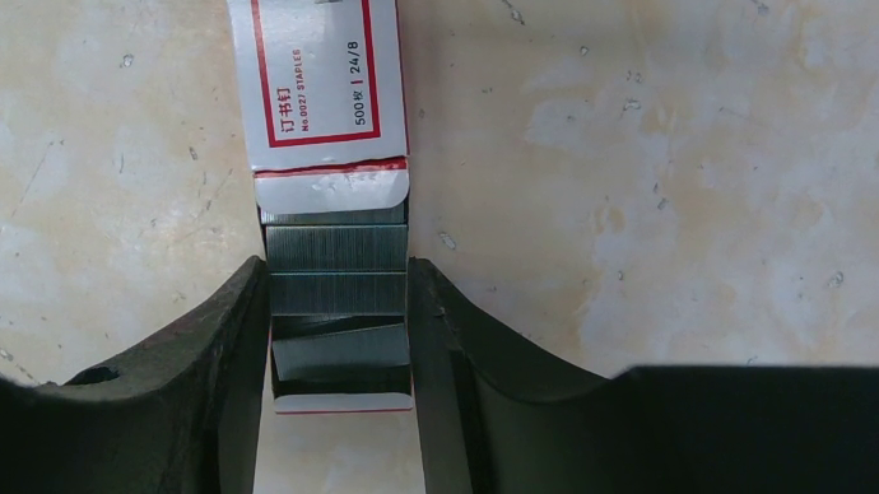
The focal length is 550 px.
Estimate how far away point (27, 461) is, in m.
0.038
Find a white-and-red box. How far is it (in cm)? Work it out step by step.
Location: (316, 49)
Edge pixels: (236, 55), (397, 43)
Span in the image = √((397 - 236)² + (55 - 43)²) = 161 px
Real span ≈ 3.7 cm
Distance from the camera = focal length × real span / span in the image = 550 × 3.7 / 161 = 12.6 cm
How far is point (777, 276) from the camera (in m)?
0.151
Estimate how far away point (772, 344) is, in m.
0.155
